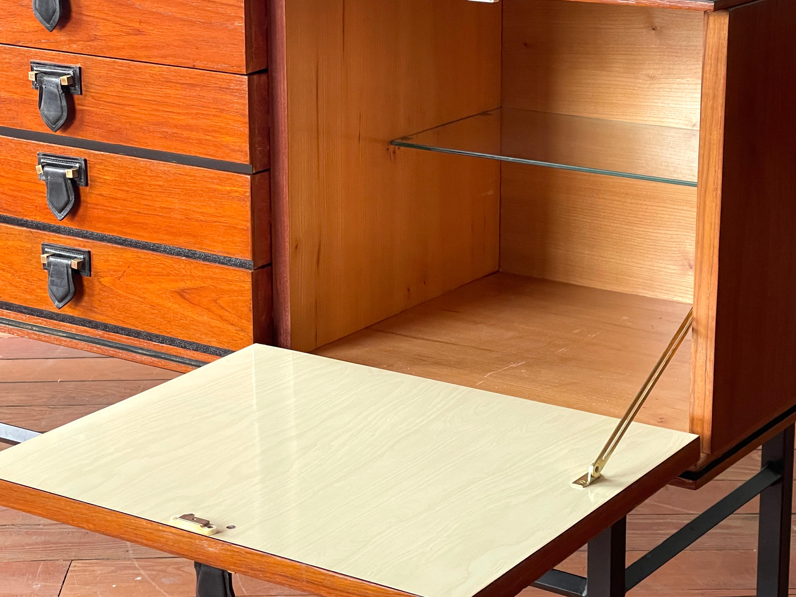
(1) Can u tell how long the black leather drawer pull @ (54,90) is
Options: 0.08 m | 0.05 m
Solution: 0.08 m
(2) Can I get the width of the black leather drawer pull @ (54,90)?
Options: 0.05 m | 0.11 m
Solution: 0.05 m
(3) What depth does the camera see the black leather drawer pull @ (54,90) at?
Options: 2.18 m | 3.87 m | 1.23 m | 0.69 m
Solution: 2.18 m
